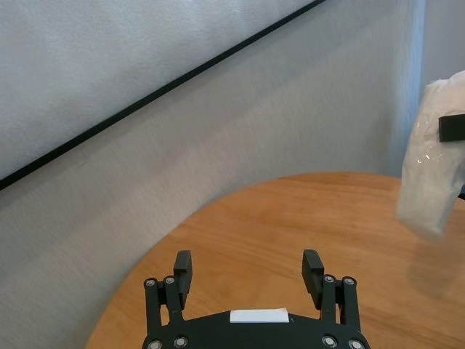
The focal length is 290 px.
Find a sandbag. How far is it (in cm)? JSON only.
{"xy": [435, 156], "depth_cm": 21.5}
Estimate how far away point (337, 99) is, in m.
0.787
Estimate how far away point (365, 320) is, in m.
0.313
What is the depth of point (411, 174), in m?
0.226
